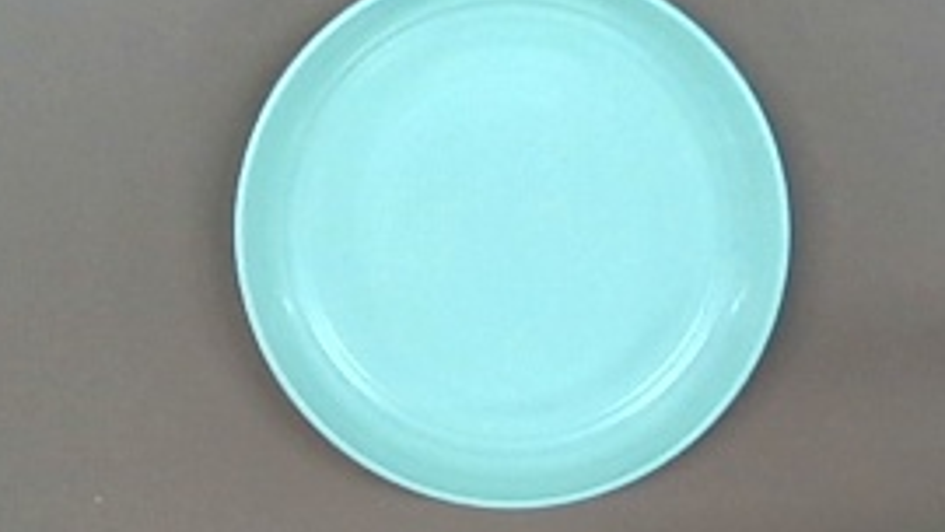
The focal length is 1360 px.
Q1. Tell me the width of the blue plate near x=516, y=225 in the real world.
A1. about 19.6 cm

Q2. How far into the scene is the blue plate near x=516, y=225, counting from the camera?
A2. about 50.1 cm

